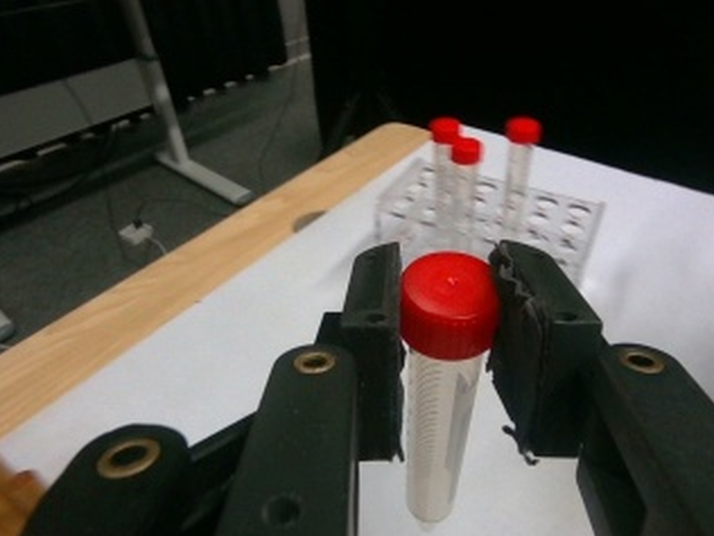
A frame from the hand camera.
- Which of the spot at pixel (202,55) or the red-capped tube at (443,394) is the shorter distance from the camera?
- the red-capped tube at (443,394)
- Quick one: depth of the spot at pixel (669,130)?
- approximately 90.9cm
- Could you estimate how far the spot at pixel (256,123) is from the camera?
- approximately 213.8cm
